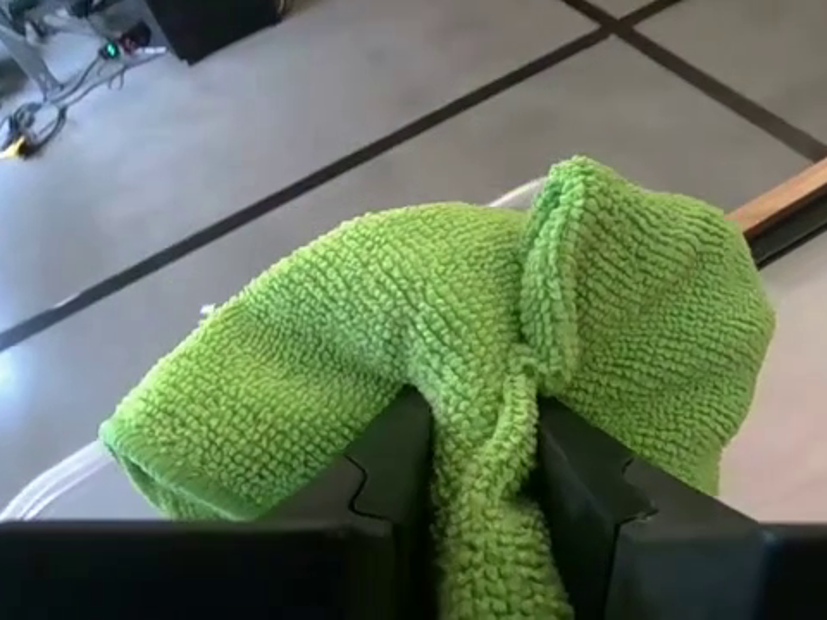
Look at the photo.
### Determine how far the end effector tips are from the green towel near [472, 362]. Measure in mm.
Close to 19mm.

